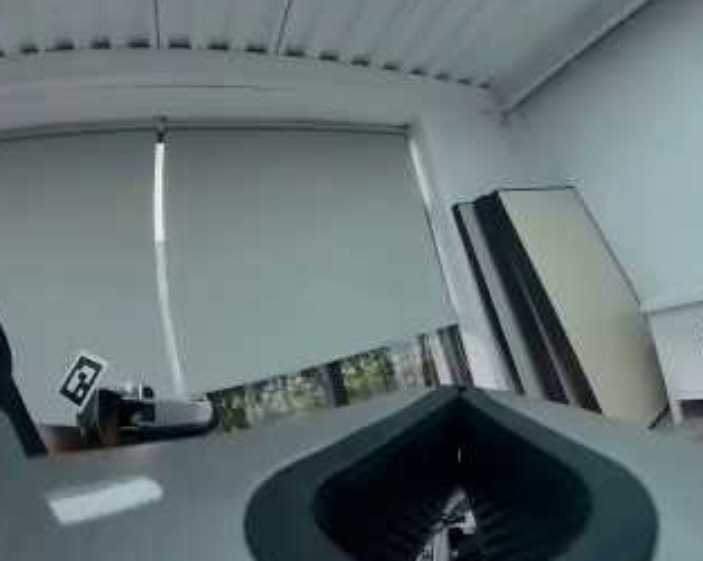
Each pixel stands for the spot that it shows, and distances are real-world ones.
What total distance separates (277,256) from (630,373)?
2367mm

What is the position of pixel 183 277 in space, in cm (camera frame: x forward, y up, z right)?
(201.6, -0.1, -97.4)

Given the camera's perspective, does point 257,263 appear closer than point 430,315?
Yes

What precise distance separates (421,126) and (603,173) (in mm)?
1535

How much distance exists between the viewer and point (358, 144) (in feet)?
8.146

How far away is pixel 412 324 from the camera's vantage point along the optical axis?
235.6 cm

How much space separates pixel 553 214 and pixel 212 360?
2.413m

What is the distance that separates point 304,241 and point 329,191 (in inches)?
15.46

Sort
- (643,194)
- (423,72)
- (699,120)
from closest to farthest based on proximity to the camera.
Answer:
(699,120)
(643,194)
(423,72)

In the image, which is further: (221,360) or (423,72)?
(423,72)

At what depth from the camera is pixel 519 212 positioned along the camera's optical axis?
6.673 feet

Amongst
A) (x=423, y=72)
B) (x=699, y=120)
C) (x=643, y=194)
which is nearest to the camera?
(x=699, y=120)

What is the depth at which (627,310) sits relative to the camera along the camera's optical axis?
6.225ft

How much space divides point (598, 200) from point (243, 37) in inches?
111.95

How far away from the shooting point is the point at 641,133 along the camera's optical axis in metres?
1.655

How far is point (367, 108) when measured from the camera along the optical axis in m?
2.395

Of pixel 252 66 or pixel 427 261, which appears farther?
pixel 427 261

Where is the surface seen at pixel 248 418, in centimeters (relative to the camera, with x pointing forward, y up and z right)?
(220.1, -86.1, -67.0)

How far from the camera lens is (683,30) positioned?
1.116 meters

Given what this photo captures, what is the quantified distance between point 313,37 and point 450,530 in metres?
2.894

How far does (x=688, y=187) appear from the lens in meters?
1.432

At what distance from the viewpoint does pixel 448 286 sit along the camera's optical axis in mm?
2484

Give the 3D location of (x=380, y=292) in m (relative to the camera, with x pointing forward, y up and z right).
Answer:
(2.330, -0.085, 0.192)
